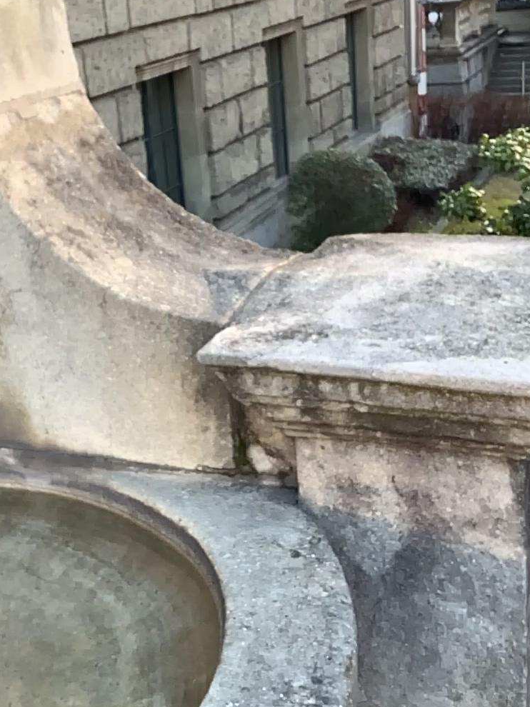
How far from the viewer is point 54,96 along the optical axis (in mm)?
1961

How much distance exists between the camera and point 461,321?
157 centimetres

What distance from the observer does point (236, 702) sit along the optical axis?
1.27 m

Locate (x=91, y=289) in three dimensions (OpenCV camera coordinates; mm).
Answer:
(-263, -97, 1733)

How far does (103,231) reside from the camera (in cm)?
186

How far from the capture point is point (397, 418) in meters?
1.54

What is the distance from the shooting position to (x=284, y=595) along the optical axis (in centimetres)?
146

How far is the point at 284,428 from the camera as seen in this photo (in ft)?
5.42

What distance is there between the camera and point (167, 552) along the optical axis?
180 centimetres

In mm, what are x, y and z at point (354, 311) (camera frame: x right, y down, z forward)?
(127, -61, 1639)

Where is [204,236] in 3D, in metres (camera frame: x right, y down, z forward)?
(-0.11, -0.21, 2.02)

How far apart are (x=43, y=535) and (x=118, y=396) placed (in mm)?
323

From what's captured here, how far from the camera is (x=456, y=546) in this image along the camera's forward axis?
5.37 feet
